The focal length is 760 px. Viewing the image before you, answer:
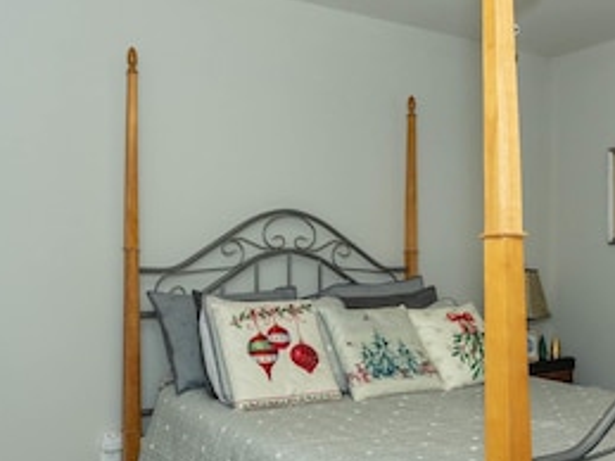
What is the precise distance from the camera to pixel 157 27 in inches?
136

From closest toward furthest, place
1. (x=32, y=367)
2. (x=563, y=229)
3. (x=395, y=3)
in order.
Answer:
(x=32, y=367) → (x=395, y=3) → (x=563, y=229)

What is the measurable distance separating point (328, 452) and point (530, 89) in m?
3.17

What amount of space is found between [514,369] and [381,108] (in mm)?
2922

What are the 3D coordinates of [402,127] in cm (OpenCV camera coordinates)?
(52, -55, 407)

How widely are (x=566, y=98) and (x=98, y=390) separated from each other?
309 centimetres

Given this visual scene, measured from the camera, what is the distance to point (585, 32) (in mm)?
4069

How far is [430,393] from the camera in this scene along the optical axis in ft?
9.41

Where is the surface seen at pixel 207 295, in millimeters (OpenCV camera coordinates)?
(-393, 266, 3106)

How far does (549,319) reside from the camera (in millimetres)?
4514

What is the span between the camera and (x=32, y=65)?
3183 millimetres

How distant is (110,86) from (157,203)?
52cm

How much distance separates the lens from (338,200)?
3862mm

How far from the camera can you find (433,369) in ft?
9.80

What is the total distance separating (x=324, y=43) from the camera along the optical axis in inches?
152

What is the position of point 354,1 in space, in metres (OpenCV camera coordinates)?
(0.24, -1.11, 3.75)

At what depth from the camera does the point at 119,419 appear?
3.29 metres

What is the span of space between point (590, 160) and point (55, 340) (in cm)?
302

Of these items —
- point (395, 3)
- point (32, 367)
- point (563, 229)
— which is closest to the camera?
point (32, 367)

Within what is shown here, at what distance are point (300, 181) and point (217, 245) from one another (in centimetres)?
55

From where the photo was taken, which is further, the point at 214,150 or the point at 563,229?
the point at 563,229

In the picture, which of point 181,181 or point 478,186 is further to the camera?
point 478,186
